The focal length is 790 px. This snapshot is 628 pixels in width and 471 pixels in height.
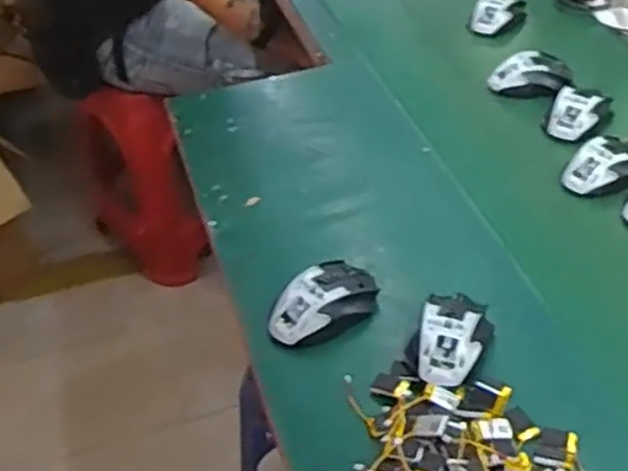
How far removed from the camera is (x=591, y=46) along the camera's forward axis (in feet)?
3.985

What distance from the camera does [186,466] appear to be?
5.119 ft

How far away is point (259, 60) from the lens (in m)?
1.630

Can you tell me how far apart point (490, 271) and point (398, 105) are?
0.346 m

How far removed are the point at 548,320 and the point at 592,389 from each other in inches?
3.78

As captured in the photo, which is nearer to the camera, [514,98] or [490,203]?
[490,203]

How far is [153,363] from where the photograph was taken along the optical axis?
1.999 meters

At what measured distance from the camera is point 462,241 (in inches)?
35.53

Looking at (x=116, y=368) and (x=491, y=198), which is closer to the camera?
(x=491, y=198)

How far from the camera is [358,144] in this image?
42.39 inches

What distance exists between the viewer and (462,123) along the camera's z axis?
107.5 centimetres

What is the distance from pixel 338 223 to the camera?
95.1 centimetres

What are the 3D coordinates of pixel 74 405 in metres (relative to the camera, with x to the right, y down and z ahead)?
(-0.580, 0.416, 1.973)

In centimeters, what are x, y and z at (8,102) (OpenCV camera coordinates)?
(-90.7, -39.4, 248.9)

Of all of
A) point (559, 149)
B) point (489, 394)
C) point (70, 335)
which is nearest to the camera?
point (489, 394)

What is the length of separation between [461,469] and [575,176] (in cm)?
45.2

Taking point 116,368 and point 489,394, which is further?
point 116,368

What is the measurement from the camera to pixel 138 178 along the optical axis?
1959mm

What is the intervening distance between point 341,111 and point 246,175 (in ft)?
0.617

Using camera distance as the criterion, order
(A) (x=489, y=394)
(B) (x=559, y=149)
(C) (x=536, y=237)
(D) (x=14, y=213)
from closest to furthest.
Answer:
(A) (x=489, y=394) → (C) (x=536, y=237) → (B) (x=559, y=149) → (D) (x=14, y=213)

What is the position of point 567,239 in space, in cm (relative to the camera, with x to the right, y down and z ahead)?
(29.3, 0.4, 89.2)

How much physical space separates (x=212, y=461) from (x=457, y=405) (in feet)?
3.135

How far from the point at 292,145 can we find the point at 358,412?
468mm
